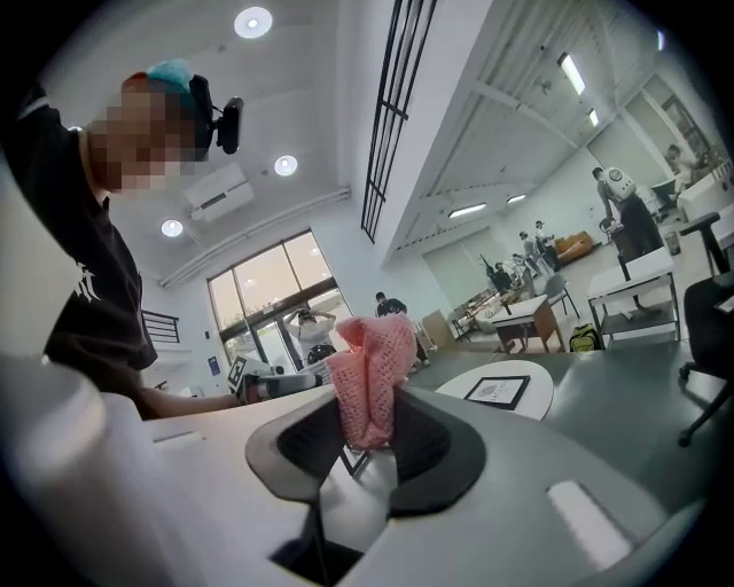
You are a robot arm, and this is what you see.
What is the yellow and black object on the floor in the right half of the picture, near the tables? It appears to be a yellow and black bag.
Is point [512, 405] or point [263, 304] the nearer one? point [512, 405]
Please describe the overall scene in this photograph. The photograph shows a wide-angle view of a bright indoor workspace with white walls, tall windows, and ceiling lights. In the foreground, black gripper fingers hold a pink textured fabric item, while a person in a dark shirt with a blurred face stands on the left. Several other people, tables, and chairs are visible in the background.
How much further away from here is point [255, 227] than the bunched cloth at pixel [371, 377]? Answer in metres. ~3.75 m
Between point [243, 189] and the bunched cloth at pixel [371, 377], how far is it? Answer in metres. ~4.79 m
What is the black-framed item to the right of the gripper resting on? The black-framed item is resting on a round white surface.
